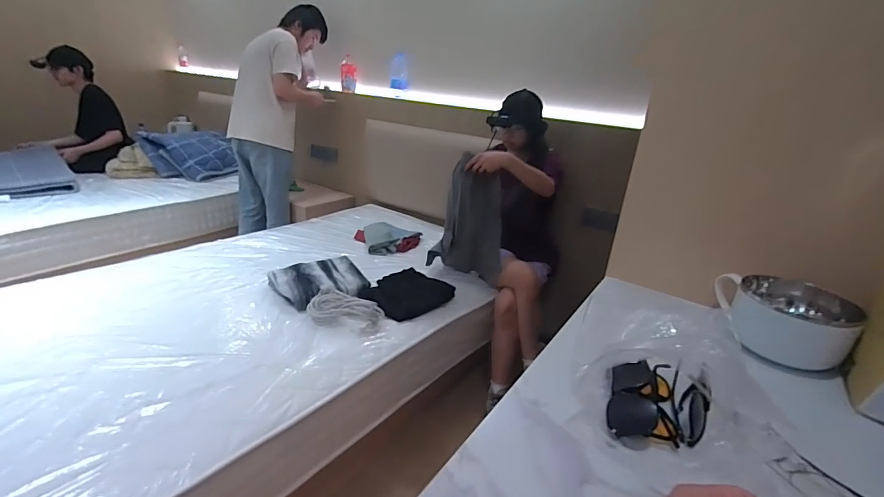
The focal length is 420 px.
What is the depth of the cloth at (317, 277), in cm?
147.6
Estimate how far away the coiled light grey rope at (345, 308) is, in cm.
131.5
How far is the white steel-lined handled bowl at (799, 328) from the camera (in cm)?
68.0
